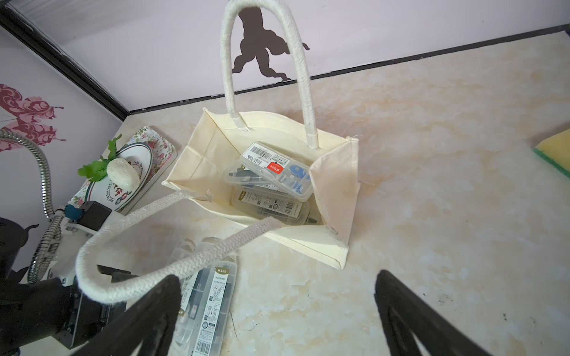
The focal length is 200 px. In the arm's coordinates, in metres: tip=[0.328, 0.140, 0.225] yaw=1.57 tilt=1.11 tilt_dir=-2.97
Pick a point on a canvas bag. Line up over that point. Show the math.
Canvas bag: pixel (224, 134)
Spot straight below the gripper: (332, 310)
Error right in the image ≈ -0.126 m
Error up in the image ≈ 0.220 m
Image right, in the arm's axes = (cos(yaw), sin(yaw)) = (cos(1.57), sin(1.57)) = (0.001, 1.000)
Image up, in the arm's axes = (-sin(yaw), cos(yaw)) = (-1.000, 0.001)
Move = error right × image right + error up × image up = -0.126 × (0.001, 1.000) + 0.220 × (-1.000, 0.001) = (-0.220, -0.126) m
Target = tip + move = (0.328, 0.140) + (-0.220, -0.126) = (0.108, 0.014) m
Distance to move = √((-0.220)² + (-0.126)²) = 0.254 m
Already lined up (within 0.02 m)? 0.254 ≥ 0.02, so no
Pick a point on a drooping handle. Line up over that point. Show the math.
Drooping handle: pixel (286, 20)
Spot straight below the gripper: (332, 310)
Error right in the image ≈ 0.018 m (as if seen from straight overhead; perspective puts the point's pixel left of the landing spot)
Error up in the image ≈ 0.176 m
Image right, in the arm's axes = (cos(yaw), sin(yaw)) = (cos(1.57), sin(1.57)) = (0.001, 1.000)
Image up, in the arm's axes = (-sin(yaw), cos(yaw)) = (-1.000, 0.001)
Move = error right × image right + error up × image up = 0.018 × (0.001, 1.000) + 0.176 × (-1.000, 0.001) = (-0.176, 0.018) m
Target = tip + move = (0.328, 0.140) + (-0.176, 0.018) = (0.152, 0.158) m
Distance to move = √((-0.176)² + 0.018²) = 0.177 m
Already lined up (within 0.02 m)? 0.177 ≥ 0.02, so no
